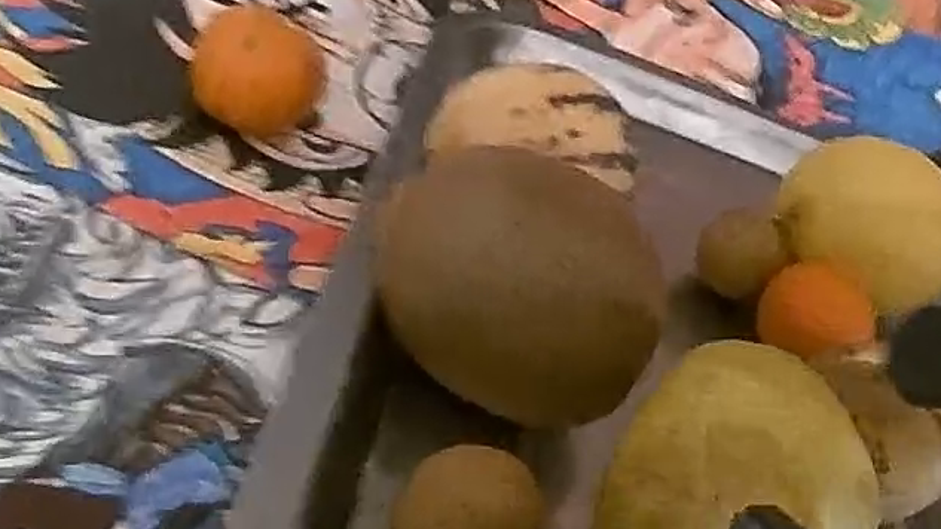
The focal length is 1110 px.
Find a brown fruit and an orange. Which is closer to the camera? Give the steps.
Brown fruit: at (522, 281), depth ≈ 22.1 cm
Orange: at (257, 75), depth ≈ 27.0 cm
Compare the depths: 22.1 < 27.0
Closer to the camera: brown fruit
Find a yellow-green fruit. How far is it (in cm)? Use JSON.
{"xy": [736, 430], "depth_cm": 19.1}
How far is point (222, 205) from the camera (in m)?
0.260
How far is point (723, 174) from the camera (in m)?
0.366
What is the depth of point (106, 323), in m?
0.218
